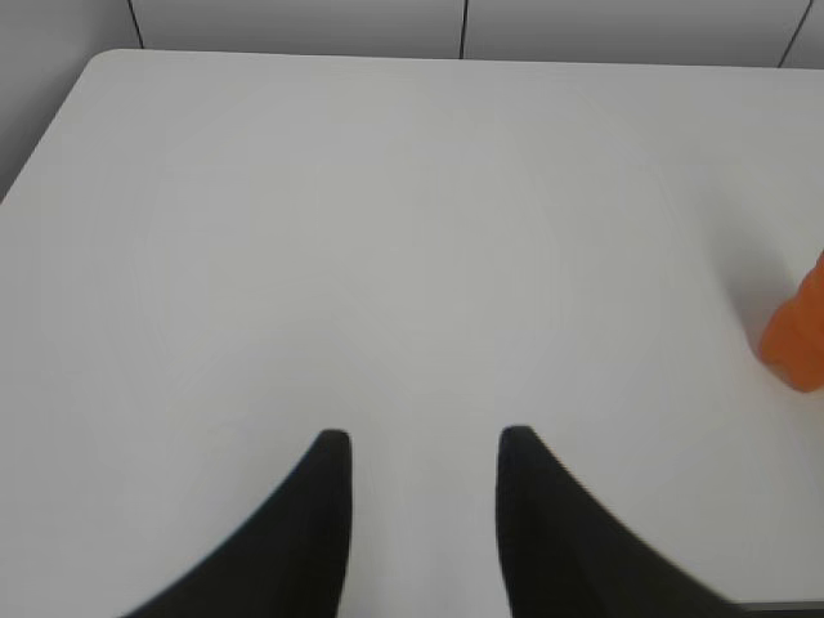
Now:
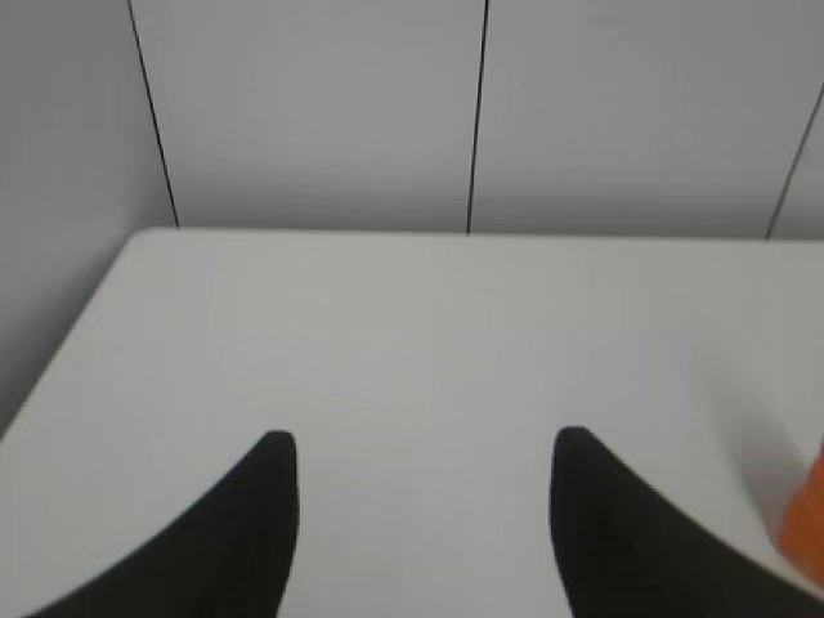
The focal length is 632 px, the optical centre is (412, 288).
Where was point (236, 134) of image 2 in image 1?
out of view
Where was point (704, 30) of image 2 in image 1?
out of view
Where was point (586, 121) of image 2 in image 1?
out of view
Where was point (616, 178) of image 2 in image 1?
out of view
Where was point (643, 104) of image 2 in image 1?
out of view
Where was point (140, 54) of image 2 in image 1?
out of view
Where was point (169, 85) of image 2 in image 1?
out of view
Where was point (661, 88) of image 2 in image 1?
out of view
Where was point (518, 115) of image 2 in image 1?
out of view
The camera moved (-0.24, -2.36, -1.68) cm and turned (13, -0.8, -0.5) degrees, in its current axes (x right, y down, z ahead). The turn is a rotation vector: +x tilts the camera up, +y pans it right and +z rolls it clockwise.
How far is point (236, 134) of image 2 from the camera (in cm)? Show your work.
Match in image 1: out of view, so can't triangulate
Depth ≈ 69.1 cm
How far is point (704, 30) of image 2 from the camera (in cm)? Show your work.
Match in image 1: out of view, so can't triangulate
Depth ≈ 63.3 cm
